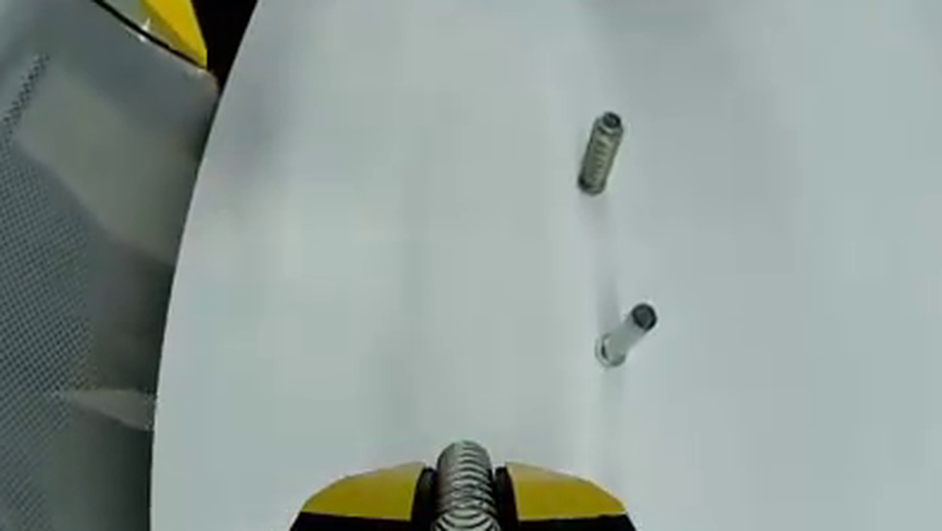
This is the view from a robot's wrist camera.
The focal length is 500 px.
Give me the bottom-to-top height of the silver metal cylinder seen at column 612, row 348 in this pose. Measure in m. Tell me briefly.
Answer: It's 0.059 meters tall.
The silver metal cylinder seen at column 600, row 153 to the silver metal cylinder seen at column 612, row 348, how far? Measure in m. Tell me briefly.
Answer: My estimate is 0.097 meters.
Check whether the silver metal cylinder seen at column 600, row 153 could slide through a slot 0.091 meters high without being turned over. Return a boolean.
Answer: true
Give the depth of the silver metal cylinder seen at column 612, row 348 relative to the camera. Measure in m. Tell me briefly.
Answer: I'd say 0.224 meters.
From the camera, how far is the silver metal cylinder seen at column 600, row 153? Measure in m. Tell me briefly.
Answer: That's 0.244 meters.
